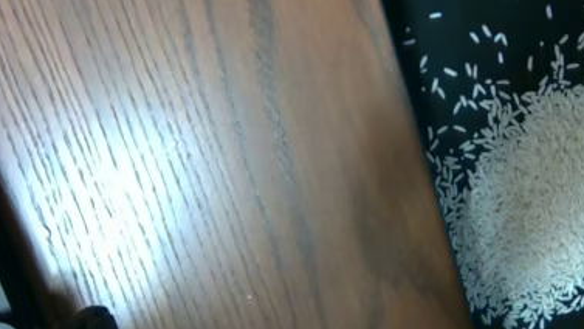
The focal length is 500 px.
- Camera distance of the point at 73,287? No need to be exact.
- 0.26 meters
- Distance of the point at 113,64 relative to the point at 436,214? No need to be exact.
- 0.17 meters
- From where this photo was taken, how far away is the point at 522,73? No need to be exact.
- 0.24 meters
